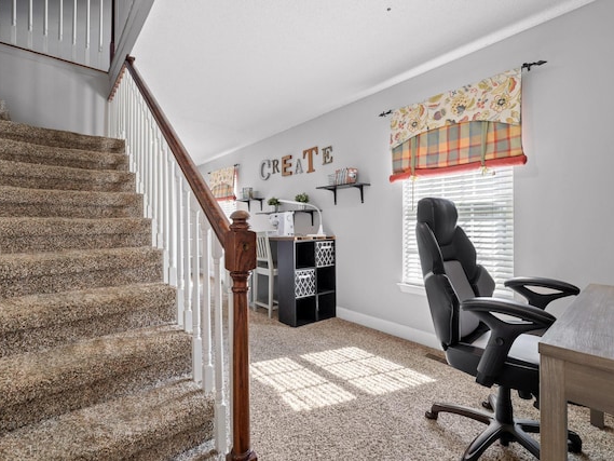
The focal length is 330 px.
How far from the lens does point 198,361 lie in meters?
1.47

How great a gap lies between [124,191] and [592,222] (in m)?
3.15

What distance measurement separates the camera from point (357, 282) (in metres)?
3.55

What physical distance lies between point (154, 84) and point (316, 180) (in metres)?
1.95

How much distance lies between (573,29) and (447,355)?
85.3 inches

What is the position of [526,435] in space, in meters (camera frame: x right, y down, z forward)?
(0.97, 0.90, 1.45)

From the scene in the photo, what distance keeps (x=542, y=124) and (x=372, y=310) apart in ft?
6.95

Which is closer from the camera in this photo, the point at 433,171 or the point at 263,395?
the point at 263,395

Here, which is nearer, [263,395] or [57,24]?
[263,395]

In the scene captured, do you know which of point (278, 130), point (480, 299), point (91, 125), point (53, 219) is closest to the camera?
point (480, 299)

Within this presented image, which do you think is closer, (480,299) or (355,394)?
(480,299)

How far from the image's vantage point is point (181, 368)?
1516 mm

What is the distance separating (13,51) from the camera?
3.07m

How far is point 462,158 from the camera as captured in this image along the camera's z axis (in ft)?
8.42

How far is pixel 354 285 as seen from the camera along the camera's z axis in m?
3.58

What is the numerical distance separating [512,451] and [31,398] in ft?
6.41

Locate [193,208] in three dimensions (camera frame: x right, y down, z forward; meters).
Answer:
(-0.49, -0.09, 1.47)

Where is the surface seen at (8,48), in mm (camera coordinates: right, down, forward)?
(-2663, -1626, 3039)

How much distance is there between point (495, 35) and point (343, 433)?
2.73m

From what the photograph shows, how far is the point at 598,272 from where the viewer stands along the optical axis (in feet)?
6.46

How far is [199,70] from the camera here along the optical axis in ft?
9.77

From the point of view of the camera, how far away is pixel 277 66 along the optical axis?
2842 millimetres

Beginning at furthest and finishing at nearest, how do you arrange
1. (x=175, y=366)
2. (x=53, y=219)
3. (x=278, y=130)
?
(x=278, y=130)
(x=53, y=219)
(x=175, y=366)
